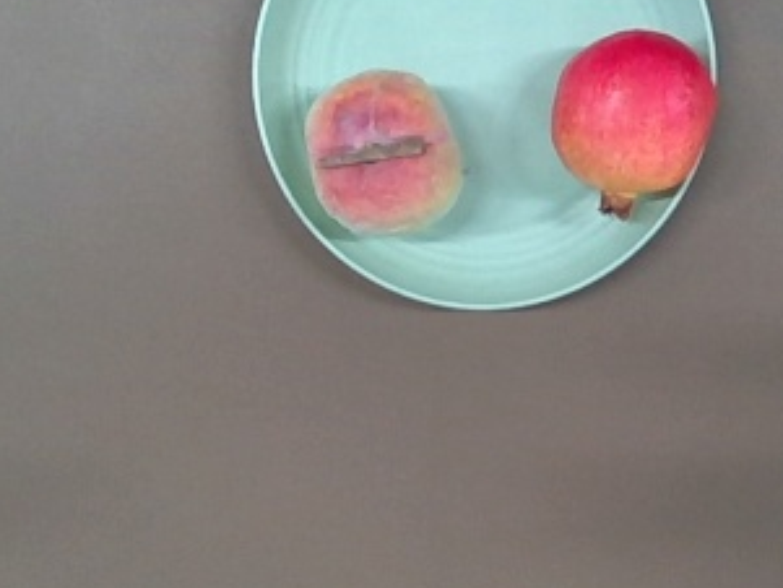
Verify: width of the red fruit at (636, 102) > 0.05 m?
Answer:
yes
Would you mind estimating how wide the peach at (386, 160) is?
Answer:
0.064 m
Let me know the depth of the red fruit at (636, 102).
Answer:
0.448 m
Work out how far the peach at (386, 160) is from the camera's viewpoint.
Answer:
0.441 m
